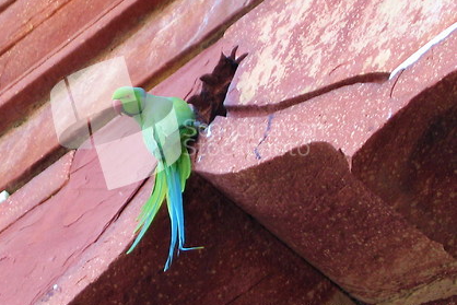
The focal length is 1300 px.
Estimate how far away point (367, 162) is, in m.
2.26
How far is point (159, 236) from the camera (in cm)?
254.3
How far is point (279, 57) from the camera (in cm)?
257.4
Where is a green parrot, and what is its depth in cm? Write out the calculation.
Position in the image: (168, 154)
Opposite edges: (153, 95), (168, 266)
Apparent size = sqrt((168 - 153)^2 + (266 - 95)^2) = 172 px
Physical size: about 34.0 cm
Distance = focal length * physical size / apparent size = 1300 * 34.0 / 172 = 257.0 cm
